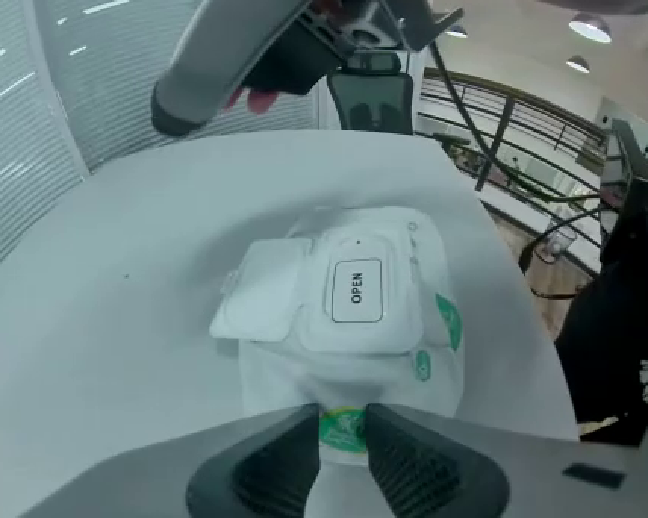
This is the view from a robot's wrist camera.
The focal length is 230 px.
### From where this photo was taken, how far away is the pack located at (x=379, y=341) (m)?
It's about 0.119 metres away.

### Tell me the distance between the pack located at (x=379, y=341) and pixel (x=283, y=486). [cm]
About 8.5 centimetres.

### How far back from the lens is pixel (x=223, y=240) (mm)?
Around 252 millimetres.

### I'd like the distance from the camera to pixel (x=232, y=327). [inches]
Somewhere near 5.5 inches.

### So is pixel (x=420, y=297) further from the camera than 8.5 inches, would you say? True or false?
False.

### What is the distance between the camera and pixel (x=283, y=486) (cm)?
Pixel (x=283, y=486) sits about 6.4 centimetres away.

